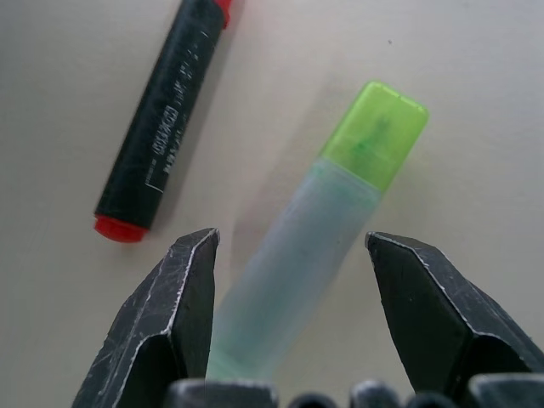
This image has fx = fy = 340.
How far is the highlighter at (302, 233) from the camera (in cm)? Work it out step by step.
Physical size ~ 2.6 cm
Edge pixels: (278, 218), (343, 260)
Size in the image = sqrt((343 - 278)**2 + (260 - 218)**2) = 77 px
Depth = focal length * physical size / size in the image = 340 * 2.6 / 77 = 11.5 cm
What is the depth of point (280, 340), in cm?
10.9
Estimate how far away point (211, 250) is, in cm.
10.0
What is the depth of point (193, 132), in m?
0.130
